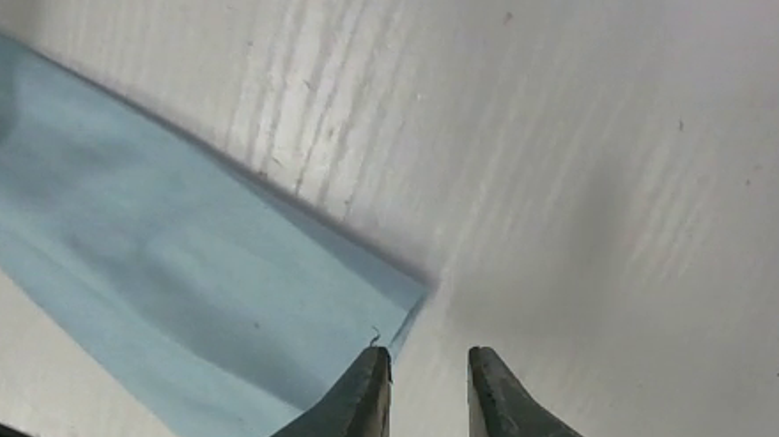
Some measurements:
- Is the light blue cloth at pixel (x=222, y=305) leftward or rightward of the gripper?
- left
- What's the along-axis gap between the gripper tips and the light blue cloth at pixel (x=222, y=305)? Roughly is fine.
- around 3cm
